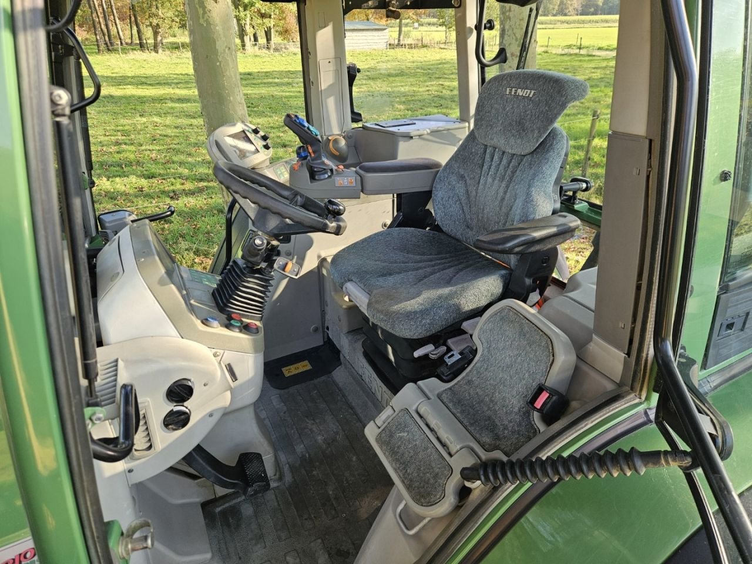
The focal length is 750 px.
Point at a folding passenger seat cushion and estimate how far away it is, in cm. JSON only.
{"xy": [472, 408], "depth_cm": 160.0}
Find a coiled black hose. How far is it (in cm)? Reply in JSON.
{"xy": [573, 465], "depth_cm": 121.3}
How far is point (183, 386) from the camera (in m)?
1.662
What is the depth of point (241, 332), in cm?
181.0
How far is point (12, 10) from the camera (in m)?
0.906
